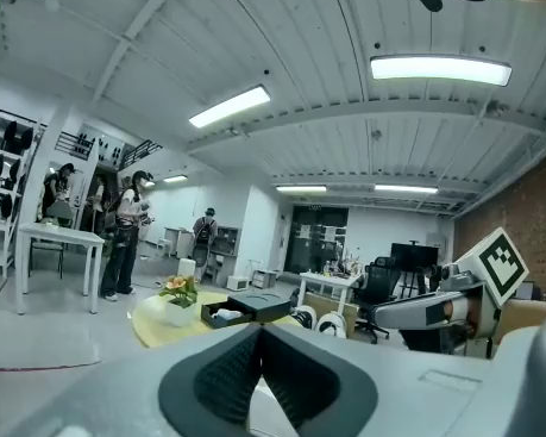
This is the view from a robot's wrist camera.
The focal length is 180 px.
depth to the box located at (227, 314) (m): 0.50
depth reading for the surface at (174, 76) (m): 1.83
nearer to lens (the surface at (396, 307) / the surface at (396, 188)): surface at (396, 307)
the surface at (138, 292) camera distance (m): 2.04
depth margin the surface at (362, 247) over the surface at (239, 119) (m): 2.12
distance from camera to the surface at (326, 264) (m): 2.53
